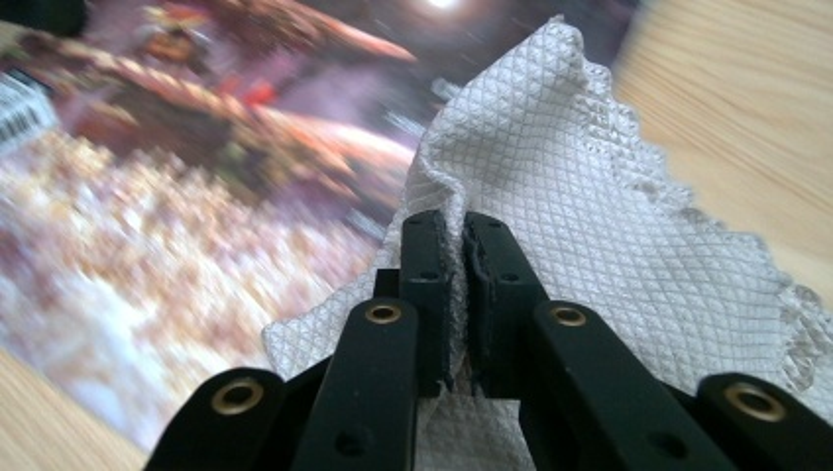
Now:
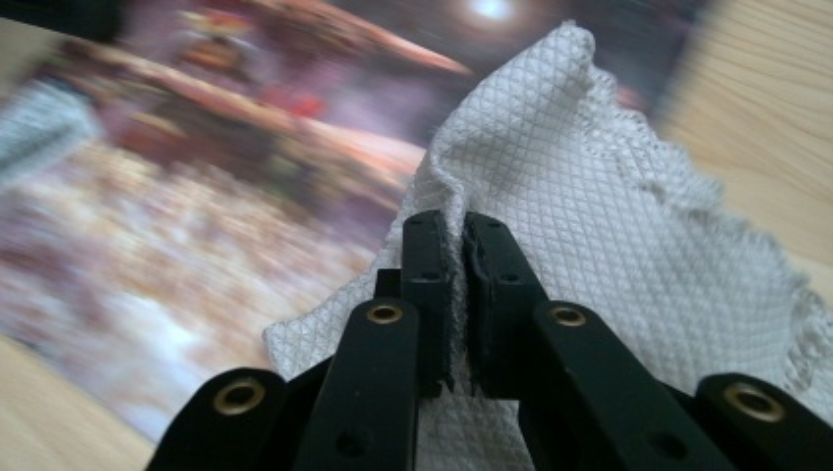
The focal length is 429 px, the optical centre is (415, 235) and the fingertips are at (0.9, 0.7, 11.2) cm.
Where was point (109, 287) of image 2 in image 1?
[62, 269]
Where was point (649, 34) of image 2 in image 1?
[593, 19]
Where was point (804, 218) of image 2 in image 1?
[743, 195]
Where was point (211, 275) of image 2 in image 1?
[162, 257]
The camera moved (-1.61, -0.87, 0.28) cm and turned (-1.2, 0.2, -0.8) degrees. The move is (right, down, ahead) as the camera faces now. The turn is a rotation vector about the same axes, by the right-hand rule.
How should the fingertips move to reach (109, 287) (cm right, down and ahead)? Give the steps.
In image 1: (62, 269)
Lens distortion: small
Corrected for the turn = (62, 269) rotated by (1.2, -0.2, 0.8) degrees = (60, 255)
Shift in x = 60 - 109 = -49 px
Pixels from centre = 60 - 415 = -355 px
Depth = (focal length * move right - pixels from centre * move ahead) / shift = (429 * (-1.61) - (-355) * 0.28) / (-49) = (-690.69 - (-99.4)) / (-49) = -591.29 / (-49) = 12.1 cm
Right of the camera: about -8.8 cm
Down from the camera: about 1.5 cm
Offset = (right, down, depth) - fingertips = (-8.8, 1.5, 12.1) - (0.9, 0.7, 11.2) = (-9.7, 0.8, 0.9) cm
If I closed now, would that point be between the fingertips? no
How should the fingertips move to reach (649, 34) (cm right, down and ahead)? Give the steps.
In image 1: (593, 19)
Lens distortion: small
Corrected for the turn = (593, 19) rotated by (1.2, -0.2, 0.8) degrees = (596, 10)
Shift in x = 596 - 649 = -53 px
Pixels from centre = 596 - 415 = 181 px
Depth = (focal length * move right - pixels from centre * move ahead) / shift = (429 * (-1.61) - 181 * 0.28) / (-53) = (-690.69 - 50.68) / (-53) = -741.37 / (-53) = 14.0 cm
Right of the camera = (x - centre x) * depth / focal length = (649 - 415) * 14.0 / 429 = 7.6 cm
Down from the camera = (y - centre y) * depth / focal length = (34 - 235) * 14.0 / 429 = -6.6 cm
Offset = (right, down, depth) - fingertips = (7.6, -6.6, 14.0) - (0.9, 0.7, 11.2) = (6.7, -7.3, 2.8) cm
If I closed now, would that point be between the fingertips? no
